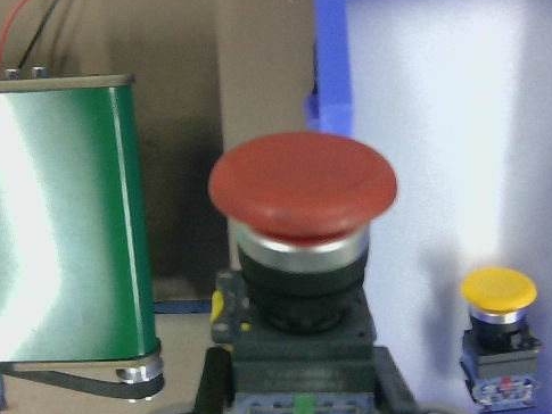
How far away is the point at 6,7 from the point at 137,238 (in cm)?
16.4

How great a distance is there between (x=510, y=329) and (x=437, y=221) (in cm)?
6.8

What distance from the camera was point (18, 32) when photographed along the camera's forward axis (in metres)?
0.311

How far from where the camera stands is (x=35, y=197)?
270 millimetres

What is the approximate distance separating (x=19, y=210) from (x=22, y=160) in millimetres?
27

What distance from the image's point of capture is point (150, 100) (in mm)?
323

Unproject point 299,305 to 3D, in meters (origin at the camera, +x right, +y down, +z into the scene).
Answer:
(0.006, 0.025, 0.135)

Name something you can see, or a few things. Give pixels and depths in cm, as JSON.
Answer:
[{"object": "red button", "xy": [303, 183], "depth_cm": 12.7}]

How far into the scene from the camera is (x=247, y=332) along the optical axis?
0.461 ft

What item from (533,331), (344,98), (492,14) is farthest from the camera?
(533,331)

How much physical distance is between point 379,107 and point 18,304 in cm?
22.5

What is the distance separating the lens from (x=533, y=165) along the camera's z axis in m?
0.295

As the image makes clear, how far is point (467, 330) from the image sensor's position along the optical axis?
0.322m

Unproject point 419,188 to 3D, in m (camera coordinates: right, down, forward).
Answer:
(0.080, -0.011, 0.300)

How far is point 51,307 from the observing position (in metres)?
0.288

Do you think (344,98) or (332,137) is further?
(344,98)

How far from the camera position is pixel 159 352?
1.006 feet

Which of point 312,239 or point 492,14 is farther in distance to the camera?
point 492,14
